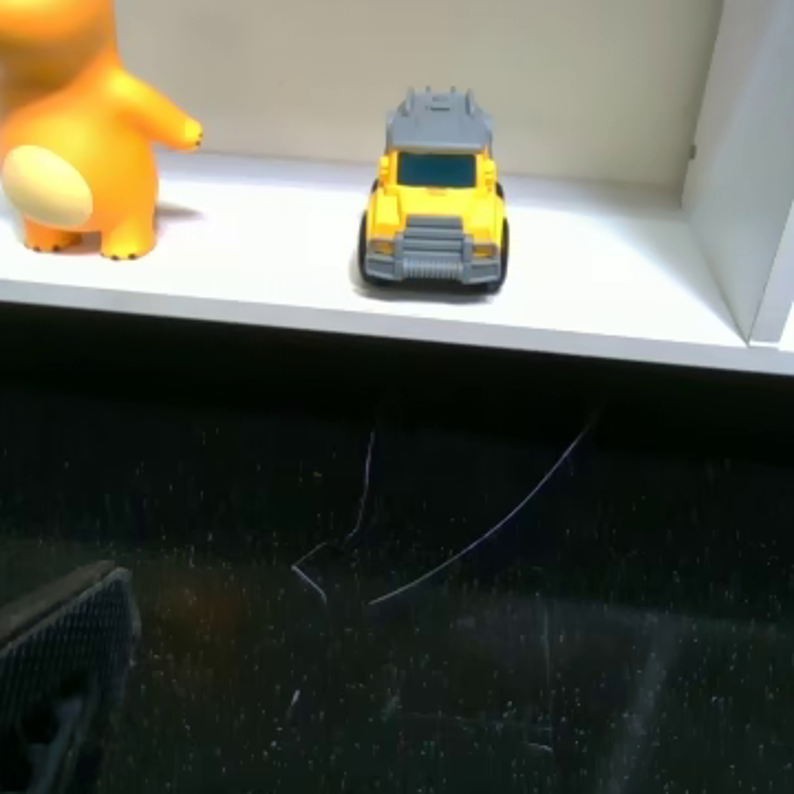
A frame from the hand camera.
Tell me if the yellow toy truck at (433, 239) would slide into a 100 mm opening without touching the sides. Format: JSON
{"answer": true}
